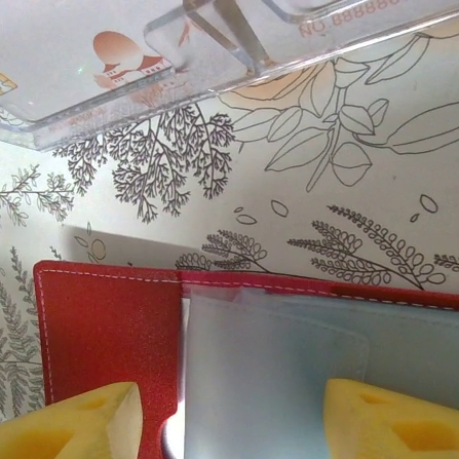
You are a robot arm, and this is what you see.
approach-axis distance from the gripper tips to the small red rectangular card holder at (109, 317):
3.8cm.
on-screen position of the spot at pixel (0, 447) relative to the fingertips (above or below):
Below.
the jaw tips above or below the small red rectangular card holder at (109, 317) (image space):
Below.
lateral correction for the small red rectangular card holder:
Left.
